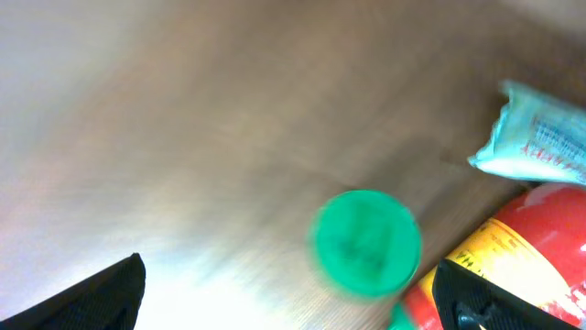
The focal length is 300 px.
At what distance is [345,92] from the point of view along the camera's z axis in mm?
283

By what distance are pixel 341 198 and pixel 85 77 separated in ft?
1.083

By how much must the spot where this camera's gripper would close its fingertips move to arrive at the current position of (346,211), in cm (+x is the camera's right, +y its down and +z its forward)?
(3.7, -0.4, 9.8)

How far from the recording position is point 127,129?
32.1 centimetres

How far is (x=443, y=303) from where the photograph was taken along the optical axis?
90 millimetres

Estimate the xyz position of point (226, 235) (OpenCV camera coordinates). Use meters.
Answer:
(-0.061, 0.068, 0.284)

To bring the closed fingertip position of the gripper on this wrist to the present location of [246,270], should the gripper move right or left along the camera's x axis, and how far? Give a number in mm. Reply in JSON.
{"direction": "left", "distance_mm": 40}

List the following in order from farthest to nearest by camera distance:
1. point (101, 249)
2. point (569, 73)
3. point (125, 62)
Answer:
point (125, 62) → point (101, 249) → point (569, 73)

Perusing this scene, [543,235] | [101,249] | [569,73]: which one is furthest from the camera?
[101,249]

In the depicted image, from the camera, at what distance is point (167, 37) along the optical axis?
0.328m

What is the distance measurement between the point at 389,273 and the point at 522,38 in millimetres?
242

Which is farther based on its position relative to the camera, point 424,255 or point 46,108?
point 46,108

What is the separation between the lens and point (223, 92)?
0.306m

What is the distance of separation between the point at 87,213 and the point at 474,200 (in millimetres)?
379

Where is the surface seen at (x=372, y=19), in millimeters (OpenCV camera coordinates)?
(80, -141, 289)

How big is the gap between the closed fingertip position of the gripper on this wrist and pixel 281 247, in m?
0.183

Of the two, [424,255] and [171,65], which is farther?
[171,65]

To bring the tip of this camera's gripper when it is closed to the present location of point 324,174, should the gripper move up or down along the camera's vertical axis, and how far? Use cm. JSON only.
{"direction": "up", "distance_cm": 2.5}

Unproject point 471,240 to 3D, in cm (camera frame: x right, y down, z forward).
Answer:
(13.6, 5.7, 22.1)

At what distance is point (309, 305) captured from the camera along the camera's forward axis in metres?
0.261

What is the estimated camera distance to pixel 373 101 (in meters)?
0.277

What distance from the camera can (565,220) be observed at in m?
0.194

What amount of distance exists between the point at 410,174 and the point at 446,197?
0.035m

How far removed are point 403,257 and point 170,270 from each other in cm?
22.1

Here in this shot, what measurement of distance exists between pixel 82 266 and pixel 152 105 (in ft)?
0.602

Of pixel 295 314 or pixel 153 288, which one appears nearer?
pixel 295 314

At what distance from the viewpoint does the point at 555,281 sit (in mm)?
184
